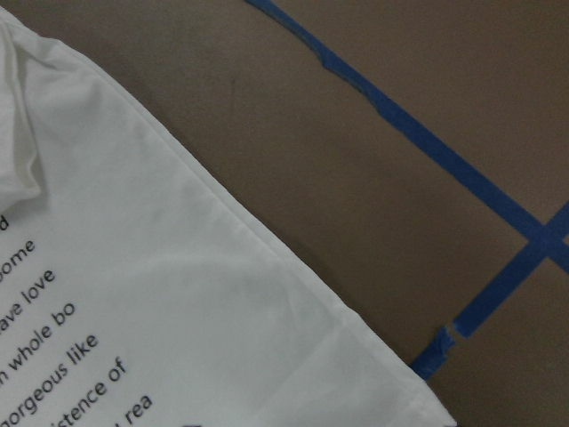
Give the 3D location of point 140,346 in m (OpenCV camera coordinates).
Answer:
(-0.076, 0.070, 0.215)

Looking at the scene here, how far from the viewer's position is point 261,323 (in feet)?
0.680

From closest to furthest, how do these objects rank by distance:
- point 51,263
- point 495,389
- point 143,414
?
1. point 495,389
2. point 143,414
3. point 51,263

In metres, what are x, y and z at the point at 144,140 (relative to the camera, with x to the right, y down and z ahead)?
(-0.080, -0.041, 0.232)

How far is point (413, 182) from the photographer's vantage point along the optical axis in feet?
0.675

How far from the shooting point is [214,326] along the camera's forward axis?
0.211 m

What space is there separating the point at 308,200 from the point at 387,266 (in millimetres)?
51

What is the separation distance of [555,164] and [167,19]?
22.3cm

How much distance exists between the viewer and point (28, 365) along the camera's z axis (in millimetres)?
225

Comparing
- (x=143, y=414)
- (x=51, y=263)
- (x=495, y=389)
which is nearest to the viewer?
(x=495, y=389)

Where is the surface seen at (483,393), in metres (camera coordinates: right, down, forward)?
(0.091, 0.083, 0.188)

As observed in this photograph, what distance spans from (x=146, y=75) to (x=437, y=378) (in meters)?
0.224

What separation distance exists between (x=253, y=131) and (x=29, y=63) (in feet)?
0.473

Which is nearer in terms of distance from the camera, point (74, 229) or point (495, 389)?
point (495, 389)

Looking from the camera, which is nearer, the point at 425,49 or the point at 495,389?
the point at 495,389

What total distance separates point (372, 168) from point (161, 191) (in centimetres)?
11.5

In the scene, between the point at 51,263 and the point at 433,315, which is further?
the point at 51,263

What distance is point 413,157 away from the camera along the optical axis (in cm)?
20.7

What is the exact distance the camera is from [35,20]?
259mm

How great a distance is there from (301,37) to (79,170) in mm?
147

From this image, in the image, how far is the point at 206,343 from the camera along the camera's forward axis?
210 millimetres

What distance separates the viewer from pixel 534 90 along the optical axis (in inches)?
7.94

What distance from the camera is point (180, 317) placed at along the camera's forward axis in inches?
8.45
